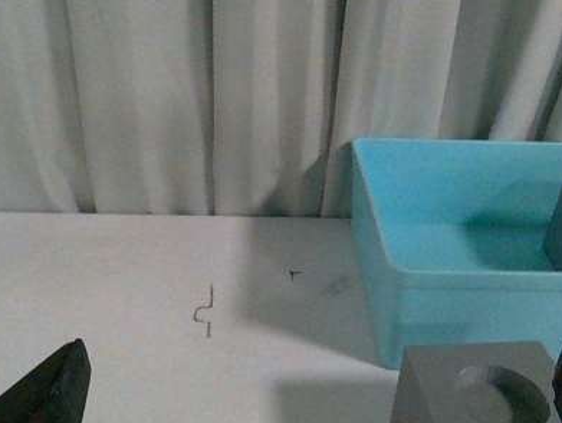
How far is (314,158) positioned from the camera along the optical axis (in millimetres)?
613

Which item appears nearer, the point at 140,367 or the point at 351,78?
the point at 140,367

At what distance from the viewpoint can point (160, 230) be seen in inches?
24.29

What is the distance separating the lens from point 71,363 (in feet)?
0.295

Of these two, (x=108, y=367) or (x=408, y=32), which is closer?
(x=108, y=367)

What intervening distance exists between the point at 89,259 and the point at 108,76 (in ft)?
0.591

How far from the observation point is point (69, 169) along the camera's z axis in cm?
60.9

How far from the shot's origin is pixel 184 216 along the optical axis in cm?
64.6

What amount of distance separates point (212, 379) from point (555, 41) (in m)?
0.453

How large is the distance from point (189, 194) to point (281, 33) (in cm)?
20.4

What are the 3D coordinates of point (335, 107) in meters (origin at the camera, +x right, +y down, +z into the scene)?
(0.054, -0.103, 0.577)

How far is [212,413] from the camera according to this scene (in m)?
0.412

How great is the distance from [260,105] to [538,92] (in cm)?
28.3

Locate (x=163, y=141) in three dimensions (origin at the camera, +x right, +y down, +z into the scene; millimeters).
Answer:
(-123, -72, 594)

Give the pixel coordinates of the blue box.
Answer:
[476, 297]

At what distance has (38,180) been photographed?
1.988 ft

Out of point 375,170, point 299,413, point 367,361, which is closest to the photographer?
point 299,413

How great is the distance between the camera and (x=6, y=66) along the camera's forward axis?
1.750 ft
